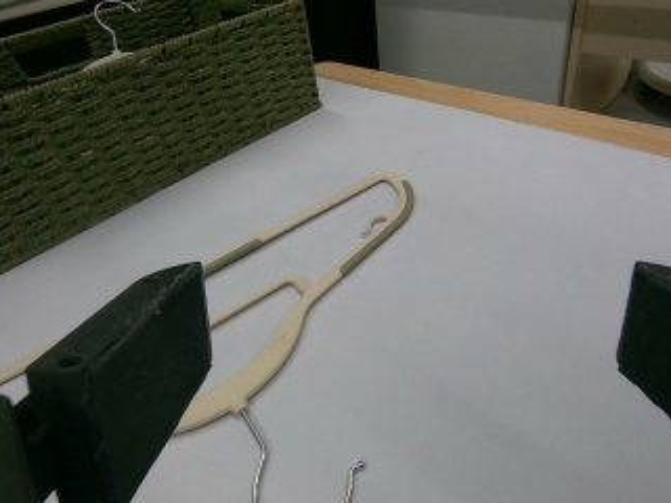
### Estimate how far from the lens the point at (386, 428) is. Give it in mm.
226 millimetres

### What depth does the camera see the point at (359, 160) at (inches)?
17.1 inches

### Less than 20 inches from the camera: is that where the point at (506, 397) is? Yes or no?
Yes

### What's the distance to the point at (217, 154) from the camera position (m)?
0.480 metres

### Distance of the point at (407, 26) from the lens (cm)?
163.4 centimetres

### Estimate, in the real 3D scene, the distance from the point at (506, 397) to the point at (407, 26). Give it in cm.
167.7 centimetres

